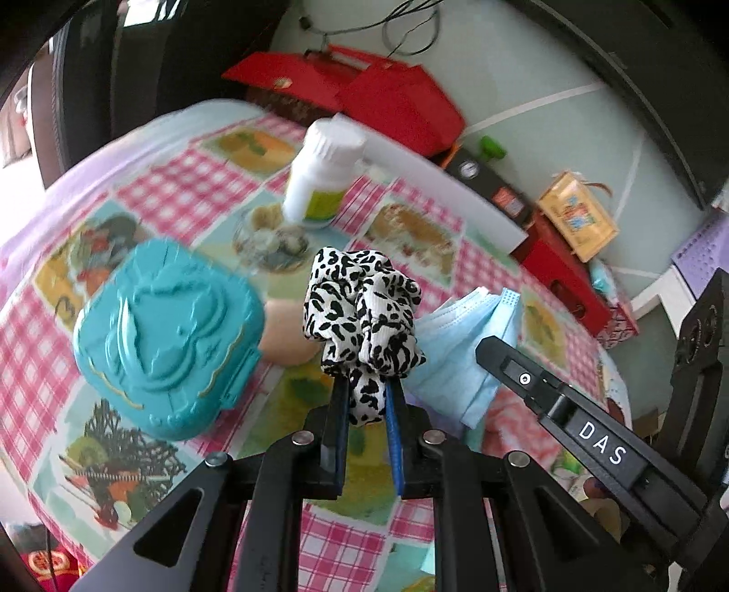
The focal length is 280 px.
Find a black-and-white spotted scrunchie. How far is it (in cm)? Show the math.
Location: (358, 305)
Edge pixels: (310, 338), (413, 330)
Span in pixels = √((413 − 310)² + (338 − 330)²) = 103 px
Real span ≈ 4.4 cm
Depth = focal length × real span / span in pixels = 280 × 4.4 / 103 = 12.0 cm
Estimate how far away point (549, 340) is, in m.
0.352
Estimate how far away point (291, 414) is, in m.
0.175
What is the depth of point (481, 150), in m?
0.578
